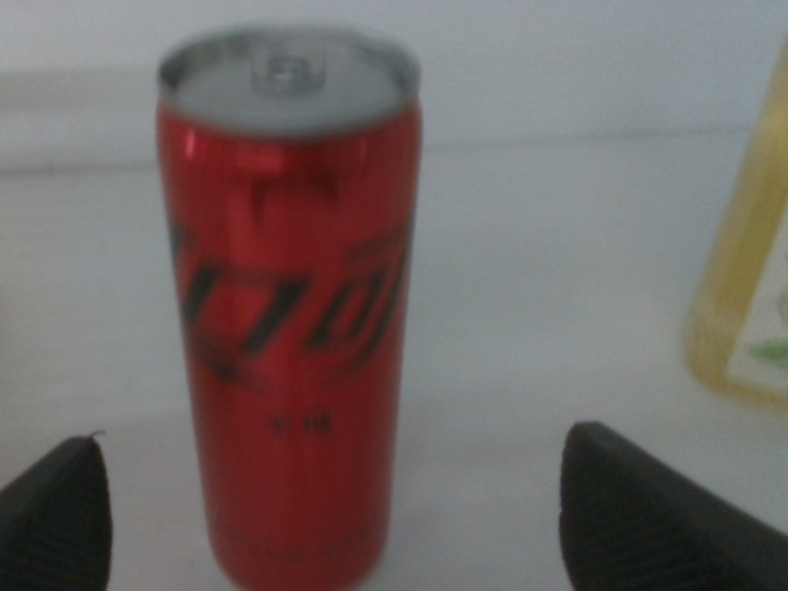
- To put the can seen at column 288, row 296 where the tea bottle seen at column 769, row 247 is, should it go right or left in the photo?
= right
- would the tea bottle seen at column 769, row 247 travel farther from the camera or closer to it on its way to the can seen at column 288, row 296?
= closer
